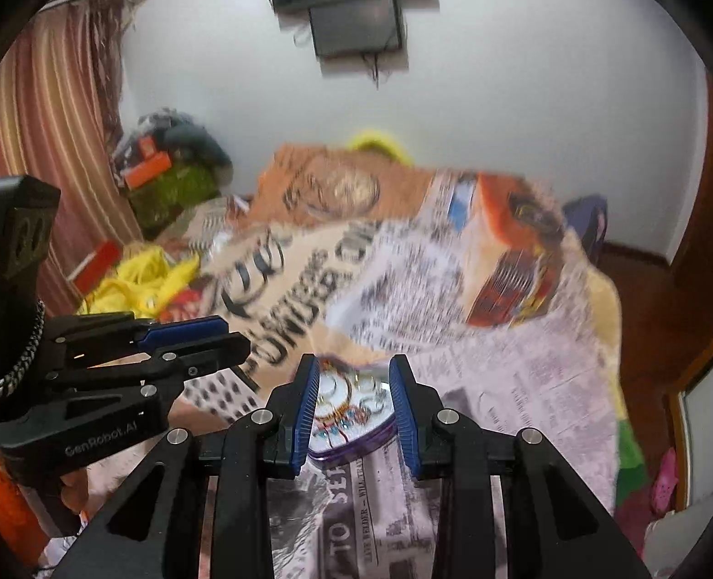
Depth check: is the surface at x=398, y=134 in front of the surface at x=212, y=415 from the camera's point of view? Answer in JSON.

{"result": false}

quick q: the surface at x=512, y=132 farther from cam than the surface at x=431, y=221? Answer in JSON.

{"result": true}

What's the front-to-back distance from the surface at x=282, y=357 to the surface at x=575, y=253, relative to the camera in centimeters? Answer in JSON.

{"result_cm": 15.2}

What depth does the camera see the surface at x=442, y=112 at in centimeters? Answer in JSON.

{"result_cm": 106.5}

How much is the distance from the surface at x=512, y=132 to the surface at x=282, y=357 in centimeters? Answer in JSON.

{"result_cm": 135.8}

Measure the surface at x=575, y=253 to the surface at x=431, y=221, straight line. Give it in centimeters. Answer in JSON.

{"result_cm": 30.8}

